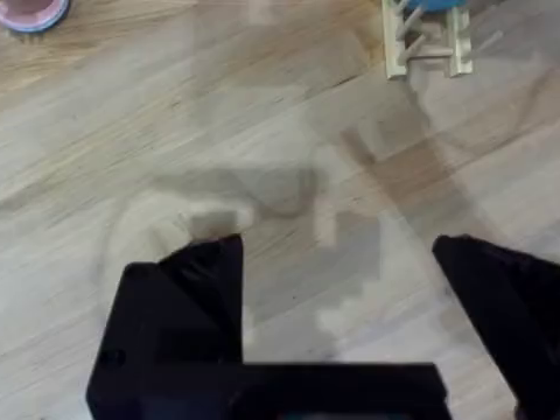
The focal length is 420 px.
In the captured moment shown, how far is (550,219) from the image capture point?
470 mm

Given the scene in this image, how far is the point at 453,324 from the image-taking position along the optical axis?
1.488ft

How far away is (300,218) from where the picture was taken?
437 millimetres

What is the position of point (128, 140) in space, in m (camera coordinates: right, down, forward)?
(-0.152, -0.070, 0.417)

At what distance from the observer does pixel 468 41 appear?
1.468 feet

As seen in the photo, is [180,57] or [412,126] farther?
[412,126]

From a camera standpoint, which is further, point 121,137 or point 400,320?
point 400,320

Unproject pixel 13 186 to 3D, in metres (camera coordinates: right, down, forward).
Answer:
(-0.265, -0.024, 0.401)

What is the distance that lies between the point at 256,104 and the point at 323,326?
0.775ft

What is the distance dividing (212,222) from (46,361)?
21.4 centimetres

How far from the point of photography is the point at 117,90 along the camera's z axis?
0.42 m

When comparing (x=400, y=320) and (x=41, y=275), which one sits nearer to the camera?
(x=41, y=275)

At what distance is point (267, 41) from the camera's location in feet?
1.44

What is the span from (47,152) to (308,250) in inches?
11.05

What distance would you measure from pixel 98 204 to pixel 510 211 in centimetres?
42.4

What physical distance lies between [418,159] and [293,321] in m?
0.21

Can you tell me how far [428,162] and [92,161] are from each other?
34.3cm

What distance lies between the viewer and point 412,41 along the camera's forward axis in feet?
1.50

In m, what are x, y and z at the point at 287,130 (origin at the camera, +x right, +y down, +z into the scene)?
(0.007, -0.082, 0.438)

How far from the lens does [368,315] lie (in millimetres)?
443

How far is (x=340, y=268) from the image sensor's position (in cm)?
44.1
